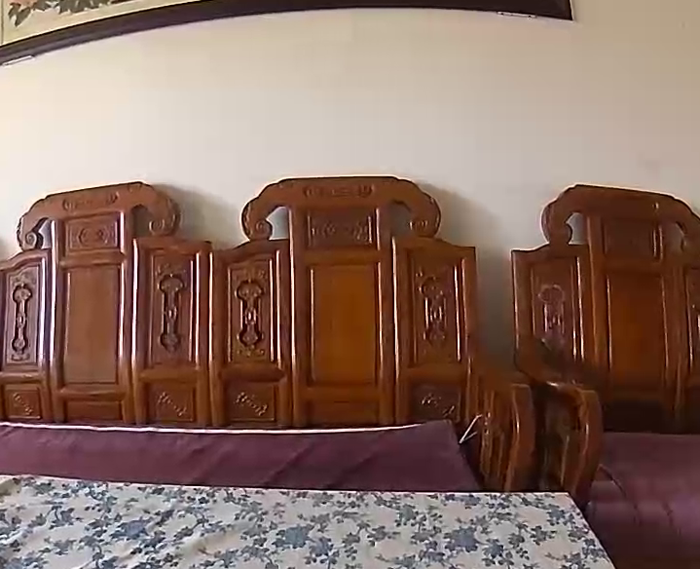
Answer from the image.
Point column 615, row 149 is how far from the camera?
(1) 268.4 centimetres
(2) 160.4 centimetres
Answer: (2)
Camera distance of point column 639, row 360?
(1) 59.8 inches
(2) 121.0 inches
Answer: (1)
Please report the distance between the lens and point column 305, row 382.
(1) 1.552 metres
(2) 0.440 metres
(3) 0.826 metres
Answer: (1)
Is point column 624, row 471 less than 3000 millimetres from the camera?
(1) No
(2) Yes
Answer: (2)
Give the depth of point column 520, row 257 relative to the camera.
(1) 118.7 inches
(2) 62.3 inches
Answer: (2)
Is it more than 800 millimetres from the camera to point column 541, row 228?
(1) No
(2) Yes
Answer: (2)
